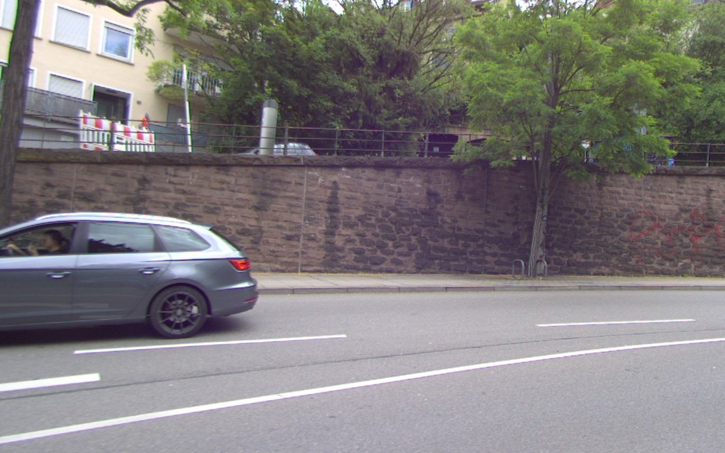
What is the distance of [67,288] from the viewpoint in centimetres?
610

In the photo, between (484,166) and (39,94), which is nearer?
(484,166)

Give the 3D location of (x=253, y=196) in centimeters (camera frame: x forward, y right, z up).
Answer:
(1491, -298, 79)

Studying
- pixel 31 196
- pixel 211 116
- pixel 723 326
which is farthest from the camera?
pixel 211 116

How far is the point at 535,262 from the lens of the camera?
53.8 ft

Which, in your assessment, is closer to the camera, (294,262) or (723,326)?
(723,326)

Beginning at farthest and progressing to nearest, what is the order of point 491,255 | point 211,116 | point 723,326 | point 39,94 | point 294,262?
point 211,116, point 39,94, point 491,255, point 294,262, point 723,326

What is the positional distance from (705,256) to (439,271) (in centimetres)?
975

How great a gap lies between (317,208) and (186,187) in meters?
3.55

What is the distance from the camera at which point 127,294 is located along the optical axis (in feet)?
20.8

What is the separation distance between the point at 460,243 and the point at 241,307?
10.6m

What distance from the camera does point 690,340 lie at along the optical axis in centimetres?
659

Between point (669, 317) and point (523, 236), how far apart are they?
867cm

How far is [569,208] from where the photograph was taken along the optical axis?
676 inches

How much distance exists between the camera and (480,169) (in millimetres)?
16913

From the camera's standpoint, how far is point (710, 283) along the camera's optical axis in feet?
42.0

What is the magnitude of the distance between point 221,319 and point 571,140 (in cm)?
1055

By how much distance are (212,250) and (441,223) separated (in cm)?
1054

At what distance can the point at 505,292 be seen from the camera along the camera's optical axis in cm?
1111

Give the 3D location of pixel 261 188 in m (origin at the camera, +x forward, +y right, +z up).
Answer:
(15.04, -2.80, 1.02)

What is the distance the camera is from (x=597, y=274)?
15214 mm

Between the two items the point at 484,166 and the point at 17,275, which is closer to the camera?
the point at 17,275

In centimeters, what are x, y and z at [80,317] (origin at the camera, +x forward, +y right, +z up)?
(618, -314, -98)
